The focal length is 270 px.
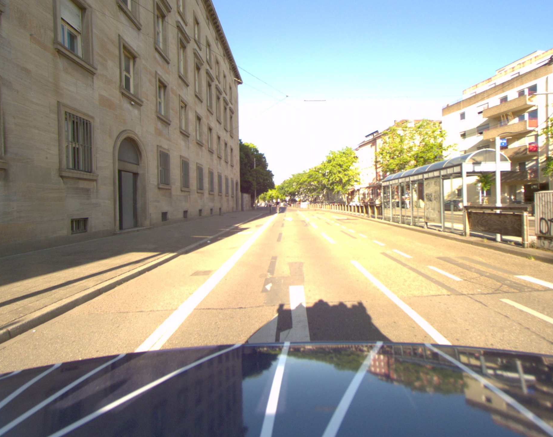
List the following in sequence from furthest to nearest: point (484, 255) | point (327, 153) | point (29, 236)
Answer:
point (327, 153), point (29, 236), point (484, 255)

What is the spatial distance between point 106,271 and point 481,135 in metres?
44.2

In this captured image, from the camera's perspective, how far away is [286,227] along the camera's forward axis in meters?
17.1

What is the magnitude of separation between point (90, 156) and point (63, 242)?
10.8 ft

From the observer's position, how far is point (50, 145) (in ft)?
28.7

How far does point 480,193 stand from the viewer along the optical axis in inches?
1415

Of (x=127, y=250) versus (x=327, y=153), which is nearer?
(x=127, y=250)

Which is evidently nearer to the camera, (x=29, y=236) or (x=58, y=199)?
(x=29, y=236)

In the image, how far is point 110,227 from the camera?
11.7 meters

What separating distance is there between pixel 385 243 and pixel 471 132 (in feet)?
124

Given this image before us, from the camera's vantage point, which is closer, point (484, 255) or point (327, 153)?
point (484, 255)

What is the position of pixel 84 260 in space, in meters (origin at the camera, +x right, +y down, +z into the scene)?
(-5.29, 1.15, 7.88)

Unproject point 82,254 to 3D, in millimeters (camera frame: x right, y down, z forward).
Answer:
(-5879, 1066, 8651)

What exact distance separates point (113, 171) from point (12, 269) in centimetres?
592

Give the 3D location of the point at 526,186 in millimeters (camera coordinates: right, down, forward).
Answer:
(31362, -4048, 32787)

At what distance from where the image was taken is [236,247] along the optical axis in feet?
34.5

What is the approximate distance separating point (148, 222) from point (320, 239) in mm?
9090

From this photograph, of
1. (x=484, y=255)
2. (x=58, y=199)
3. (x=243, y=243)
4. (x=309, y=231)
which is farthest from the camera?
(x=309, y=231)

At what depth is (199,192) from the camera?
22473 millimetres

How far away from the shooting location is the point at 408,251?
327 inches

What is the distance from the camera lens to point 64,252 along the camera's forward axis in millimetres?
8862

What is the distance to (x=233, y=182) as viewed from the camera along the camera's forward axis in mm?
36080

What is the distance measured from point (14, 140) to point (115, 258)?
13.6ft
